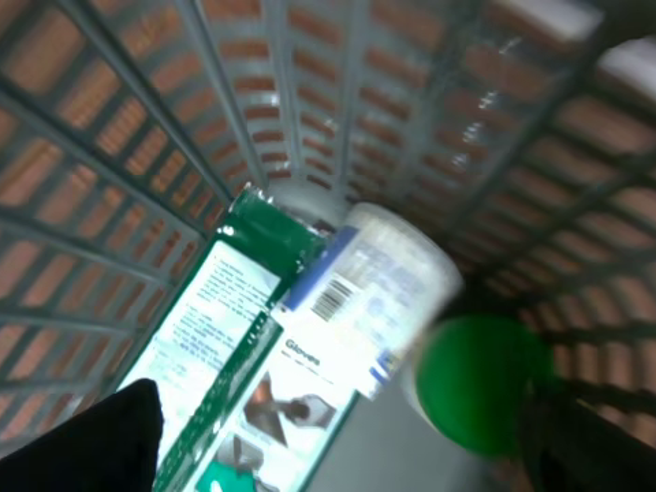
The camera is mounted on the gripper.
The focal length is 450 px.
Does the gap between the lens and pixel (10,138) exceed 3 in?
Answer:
Yes.
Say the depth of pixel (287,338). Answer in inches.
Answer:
11.5 in.
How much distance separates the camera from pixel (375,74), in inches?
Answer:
6.8 in.
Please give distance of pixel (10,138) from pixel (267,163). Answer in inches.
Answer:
6.2 in.
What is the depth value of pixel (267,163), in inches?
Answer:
11.5 in.
